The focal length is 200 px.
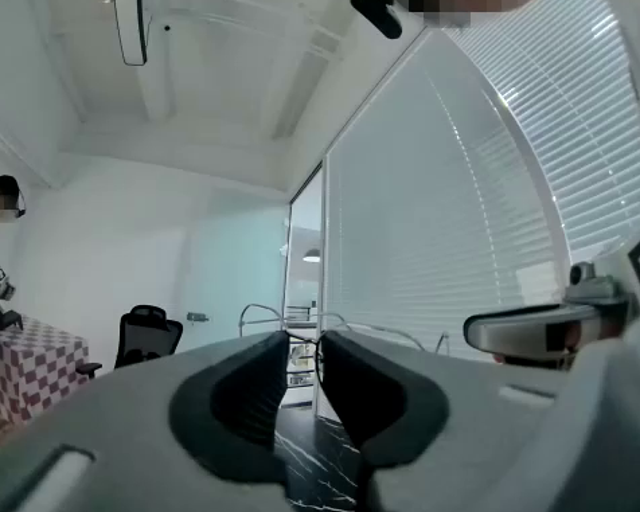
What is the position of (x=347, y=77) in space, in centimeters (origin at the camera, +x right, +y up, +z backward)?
(21.8, 126.6, -113.0)

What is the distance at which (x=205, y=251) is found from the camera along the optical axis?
169.3 cm

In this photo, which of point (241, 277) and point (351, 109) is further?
point (241, 277)

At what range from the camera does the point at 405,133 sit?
70.7 cm

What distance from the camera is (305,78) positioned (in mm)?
1527

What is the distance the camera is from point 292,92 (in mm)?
1667

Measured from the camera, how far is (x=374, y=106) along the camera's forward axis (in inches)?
35.09

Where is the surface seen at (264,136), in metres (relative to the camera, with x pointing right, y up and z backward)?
(-0.674, 1.462, -2.170)

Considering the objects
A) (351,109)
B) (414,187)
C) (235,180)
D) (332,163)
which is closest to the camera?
(414,187)

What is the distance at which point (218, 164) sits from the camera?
1866mm

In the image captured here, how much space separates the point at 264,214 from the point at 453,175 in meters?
1.777

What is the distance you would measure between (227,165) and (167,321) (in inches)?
63.61

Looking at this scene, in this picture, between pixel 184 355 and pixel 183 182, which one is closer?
pixel 184 355

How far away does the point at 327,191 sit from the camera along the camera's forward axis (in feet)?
4.232

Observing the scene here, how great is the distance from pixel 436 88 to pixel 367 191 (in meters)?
0.521

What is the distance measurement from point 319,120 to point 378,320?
1619 mm

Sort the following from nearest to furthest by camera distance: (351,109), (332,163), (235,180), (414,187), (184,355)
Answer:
(184,355) → (414,187) → (351,109) → (332,163) → (235,180)

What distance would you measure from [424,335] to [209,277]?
171.0 cm

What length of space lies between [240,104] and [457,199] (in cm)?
229.9

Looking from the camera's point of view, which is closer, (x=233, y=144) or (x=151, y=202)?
(x=151, y=202)

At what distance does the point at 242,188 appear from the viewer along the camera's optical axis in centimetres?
194.3

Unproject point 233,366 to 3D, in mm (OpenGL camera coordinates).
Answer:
(-33, -43, -70)

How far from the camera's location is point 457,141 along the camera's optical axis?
509 mm
